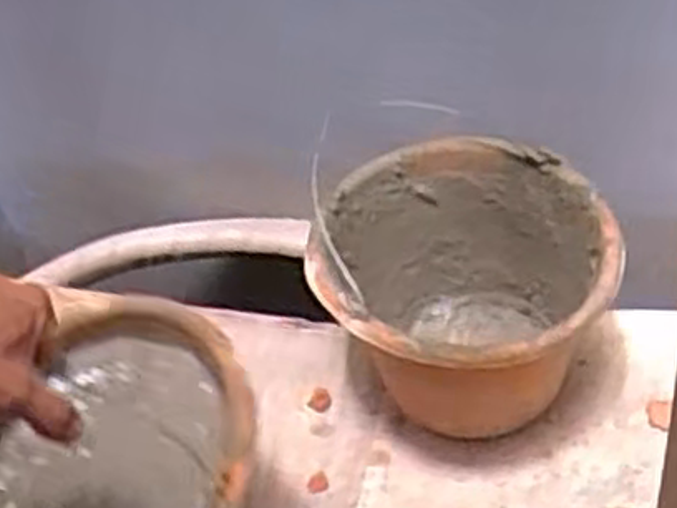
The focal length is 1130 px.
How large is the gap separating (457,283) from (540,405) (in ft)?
0.501

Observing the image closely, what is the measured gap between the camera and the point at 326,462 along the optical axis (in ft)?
3.248

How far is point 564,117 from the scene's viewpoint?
107.9 cm

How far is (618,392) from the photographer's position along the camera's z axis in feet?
3.170

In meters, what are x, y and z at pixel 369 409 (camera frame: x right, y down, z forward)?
(0.027, 0.137, 0.999)

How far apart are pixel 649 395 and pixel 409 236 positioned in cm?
24.9

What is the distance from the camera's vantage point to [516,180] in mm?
960

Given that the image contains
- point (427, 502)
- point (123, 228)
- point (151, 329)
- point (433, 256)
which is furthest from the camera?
point (123, 228)

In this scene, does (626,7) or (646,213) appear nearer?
(626,7)

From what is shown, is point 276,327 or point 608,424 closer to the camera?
point 608,424

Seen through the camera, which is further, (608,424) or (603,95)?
(603,95)

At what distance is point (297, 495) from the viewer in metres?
0.964

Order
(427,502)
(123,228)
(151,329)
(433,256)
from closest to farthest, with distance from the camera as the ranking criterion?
(151,329) < (427,502) < (433,256) < (123,228)

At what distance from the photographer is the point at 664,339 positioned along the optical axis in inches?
38.30

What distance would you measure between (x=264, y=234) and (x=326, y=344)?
16.0 centimetres

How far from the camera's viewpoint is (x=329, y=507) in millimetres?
950

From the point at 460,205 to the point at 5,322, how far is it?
50.6 centimetres

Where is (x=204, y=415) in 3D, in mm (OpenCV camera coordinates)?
(-95, 115, 809)

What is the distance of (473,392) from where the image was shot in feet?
3.113

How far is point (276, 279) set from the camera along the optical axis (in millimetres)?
1132

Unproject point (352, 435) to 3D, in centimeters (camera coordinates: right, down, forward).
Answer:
(1.3, 16.0, 99.4)

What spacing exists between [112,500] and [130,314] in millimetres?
141

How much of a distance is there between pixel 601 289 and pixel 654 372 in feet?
0.489
